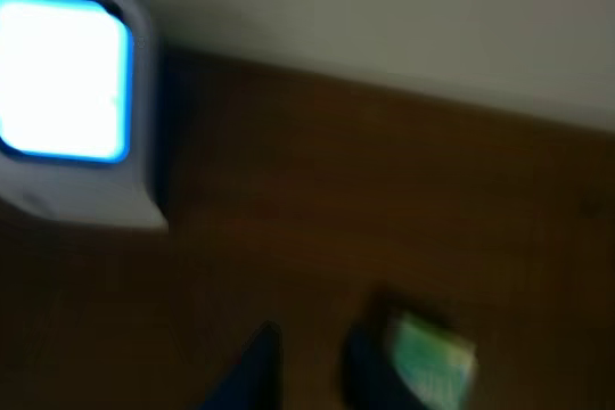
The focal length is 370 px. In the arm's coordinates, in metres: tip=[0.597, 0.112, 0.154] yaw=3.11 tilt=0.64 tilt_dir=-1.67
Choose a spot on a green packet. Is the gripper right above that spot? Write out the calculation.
Green packet: at (432, 354)
Where the gripper would land: (298, 304)
Offset right in the image: about 0.088 m
Offset up in the image: about -0.031 m
Image right, in the arm's axes = (cos(yaw), sin(yaw)) = (cos(3.11), sin(3.11)) = (-1.000, 0.032)
Image up, in the arm's axes = (-sin(yaw), cos(yaw)) = (-0.032, -1.000)
Move = offset right * image right + offset up * image up = 0.088 * (-1.000, 0.032) + (-0.031) * (-0.032, -1.000) = (-0.087, 0.034) m
Target = tip + move = (0.597, 0.112) + (-0.087, 0.034) = (0.510, 0.146) m
Length of the move = sqrt((-0.087)^2 + 0.034^2) = 0.093 m
Lined up (within 0.02 m)? 0.093 >= 0.02, so no
